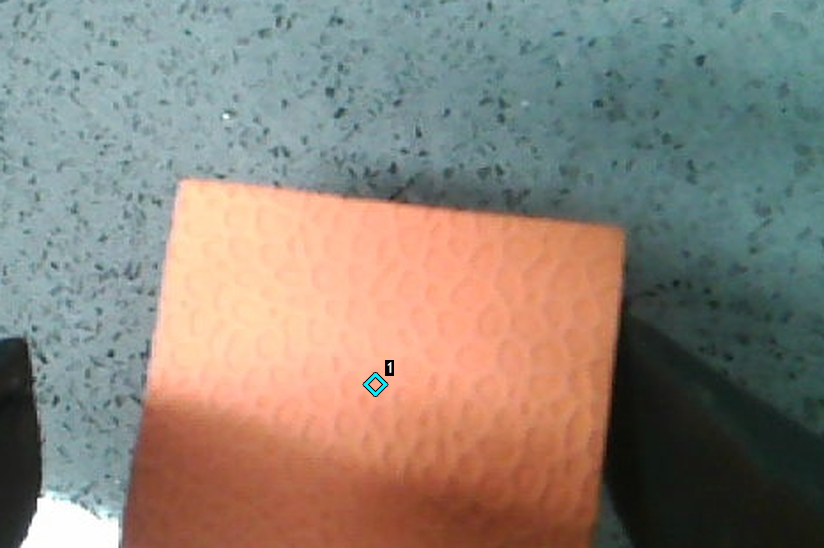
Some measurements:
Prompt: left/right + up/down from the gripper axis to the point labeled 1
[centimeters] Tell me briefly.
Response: Correction is 0.7 cm right and 0.5 cm up.

